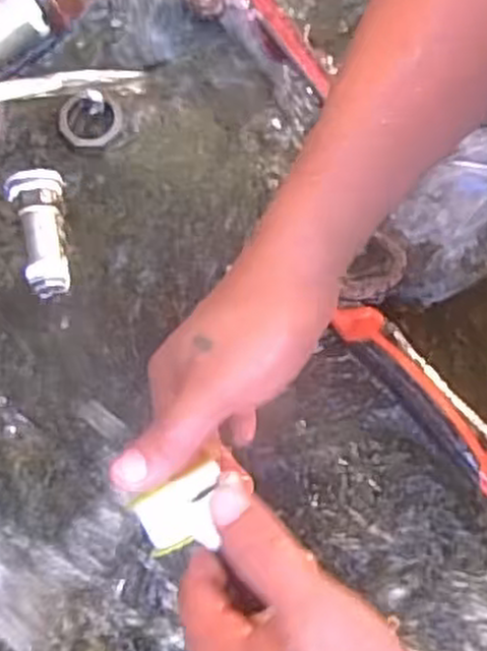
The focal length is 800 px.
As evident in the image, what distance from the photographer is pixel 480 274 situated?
558mm

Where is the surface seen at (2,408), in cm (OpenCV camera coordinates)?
(-16.6, 5.7, 55.8)

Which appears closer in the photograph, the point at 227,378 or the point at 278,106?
the point at 227,378

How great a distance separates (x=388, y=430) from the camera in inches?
21.45

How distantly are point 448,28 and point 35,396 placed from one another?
370 millimetres

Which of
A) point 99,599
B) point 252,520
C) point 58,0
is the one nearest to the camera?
point 252,520

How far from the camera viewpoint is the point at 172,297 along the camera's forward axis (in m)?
0.565

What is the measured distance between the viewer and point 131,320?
1.850 feet

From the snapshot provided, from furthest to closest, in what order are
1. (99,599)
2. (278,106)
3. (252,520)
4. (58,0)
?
(278,106), (99,599), (58,0), (252,520)

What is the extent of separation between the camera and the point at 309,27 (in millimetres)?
600

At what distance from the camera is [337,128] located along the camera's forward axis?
1.109 ft

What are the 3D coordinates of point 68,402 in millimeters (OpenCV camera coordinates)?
(-121, 53, 557)

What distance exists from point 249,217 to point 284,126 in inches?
2.84

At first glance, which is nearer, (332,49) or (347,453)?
(347,453)

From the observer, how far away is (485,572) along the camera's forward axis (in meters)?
0.521

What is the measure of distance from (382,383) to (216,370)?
0.780 ft

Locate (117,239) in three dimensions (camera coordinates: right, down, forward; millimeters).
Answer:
(-91, -62, 577)

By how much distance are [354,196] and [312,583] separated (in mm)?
162

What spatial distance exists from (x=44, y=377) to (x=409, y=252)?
27.2 cm

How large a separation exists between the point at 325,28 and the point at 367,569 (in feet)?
1.296

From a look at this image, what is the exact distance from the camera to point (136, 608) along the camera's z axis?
0.527 m

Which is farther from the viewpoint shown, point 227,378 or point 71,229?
point 71,229

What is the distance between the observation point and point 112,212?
0.584 meters
